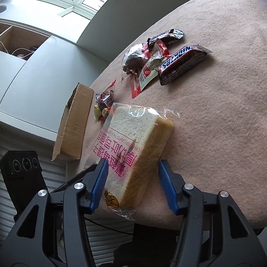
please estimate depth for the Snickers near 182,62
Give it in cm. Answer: 12.2
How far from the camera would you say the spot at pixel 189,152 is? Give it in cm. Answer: 10.6
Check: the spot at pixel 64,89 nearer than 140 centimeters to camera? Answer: Yes.
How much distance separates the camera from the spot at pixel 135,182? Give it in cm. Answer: 11.6
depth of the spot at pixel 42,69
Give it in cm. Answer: 46.6
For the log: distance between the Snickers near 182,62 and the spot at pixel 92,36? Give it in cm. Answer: 78.9
